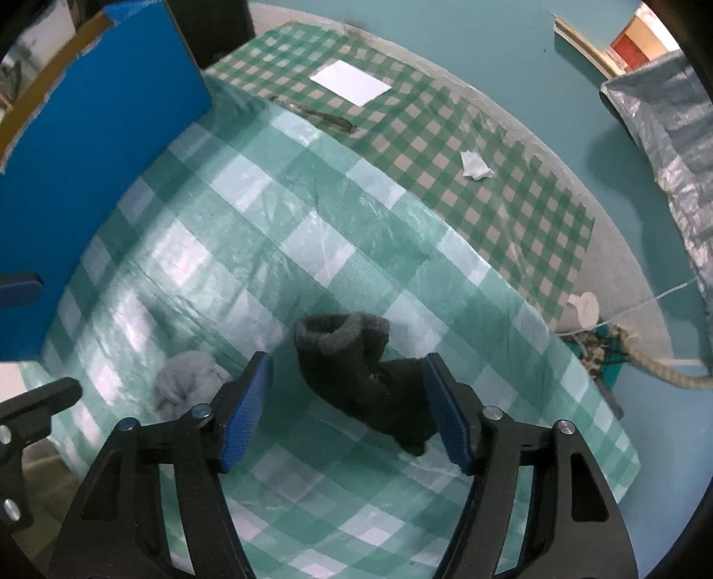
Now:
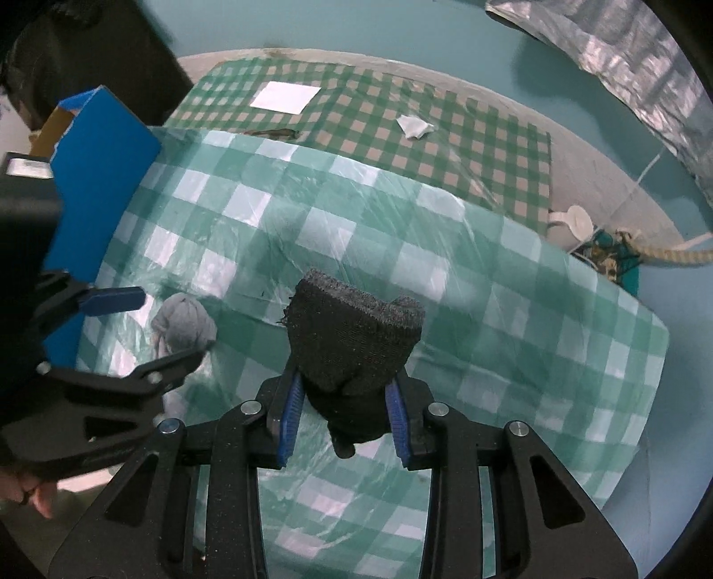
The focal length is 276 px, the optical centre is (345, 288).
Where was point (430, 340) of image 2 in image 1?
hidden
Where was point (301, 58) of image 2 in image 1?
[380, 48]
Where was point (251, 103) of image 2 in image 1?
[312, 76]
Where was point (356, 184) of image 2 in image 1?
[461, 276]
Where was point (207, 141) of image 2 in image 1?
[278, 125]
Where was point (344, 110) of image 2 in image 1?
[410, 121]
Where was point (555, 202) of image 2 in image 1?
[571, 280]
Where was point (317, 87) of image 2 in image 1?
[387, 85]
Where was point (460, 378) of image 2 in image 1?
hidden
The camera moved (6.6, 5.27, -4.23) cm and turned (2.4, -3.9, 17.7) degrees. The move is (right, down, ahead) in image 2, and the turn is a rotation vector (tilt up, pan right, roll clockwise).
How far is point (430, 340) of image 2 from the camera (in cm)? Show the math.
Match in image 1: hidden, so can't triangulate
Depth by eye ≈ 16.8 cm
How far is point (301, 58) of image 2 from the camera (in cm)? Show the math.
Match in image 1: (380, 48)
Lens distortion: too large to triangulate
Depth by eye ≈ 61.9 cm
